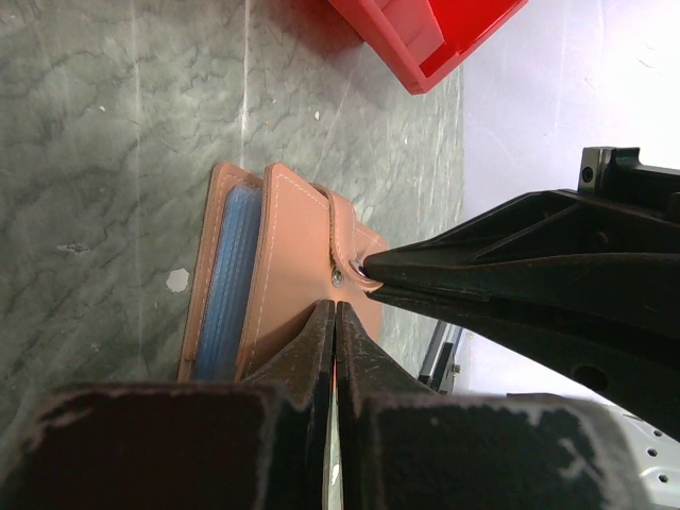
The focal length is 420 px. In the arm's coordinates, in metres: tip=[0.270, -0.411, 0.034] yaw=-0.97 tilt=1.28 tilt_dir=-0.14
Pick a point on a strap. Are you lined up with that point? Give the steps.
Strap: pixel (343, 217)
Going straight down, the gripper lands at: (342, 310)
Offset right in the picture ≈ 0.010 m
Offset up in the picture ≈ 0.033 m
Picture right, in the arm's axes = (cos(yaw), sin(yaw)) = (cos(-0.97), sin(-0.97)) = (0.565, -0.825)
Picture up, in the arm's axes = (-sin(yaw), cos(yaw)) = (0.825, 0.565)
Move = offset right × picture right + offset up × picture up = 0.010 × (0.565, -0.825) + 0.033 × (0.825, 0.565) = (0.033, 0.010) m
Goal = tip + move = (0.270, -0.411) + (0.033, 0.010) = (0.303, -0.401) m
Distance to move = √(0.033² + 0.010²) = 0.034 m
Lined up (within 0.02 m)? 0.034 ≥ 0.02, so no
